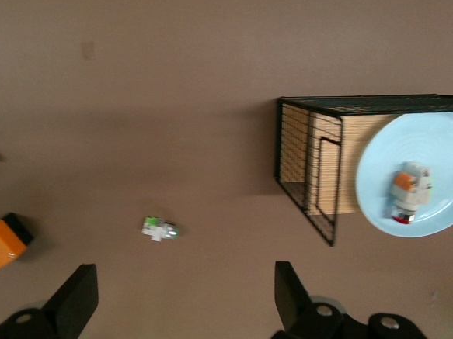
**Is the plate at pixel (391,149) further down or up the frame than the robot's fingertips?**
up

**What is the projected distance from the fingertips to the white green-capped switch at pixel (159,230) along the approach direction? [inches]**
approximately 15 in

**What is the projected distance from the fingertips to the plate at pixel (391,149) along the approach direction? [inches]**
approximately 10 in

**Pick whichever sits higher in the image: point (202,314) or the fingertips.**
the fingertips

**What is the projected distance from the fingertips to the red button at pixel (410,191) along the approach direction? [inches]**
approximately 9 in

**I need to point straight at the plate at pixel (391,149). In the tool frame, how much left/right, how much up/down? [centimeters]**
26 cm to the right, 5 cm up

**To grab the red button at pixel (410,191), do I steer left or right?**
right

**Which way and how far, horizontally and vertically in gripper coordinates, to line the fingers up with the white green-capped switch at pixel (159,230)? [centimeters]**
8 cm to the left, 11 cm down

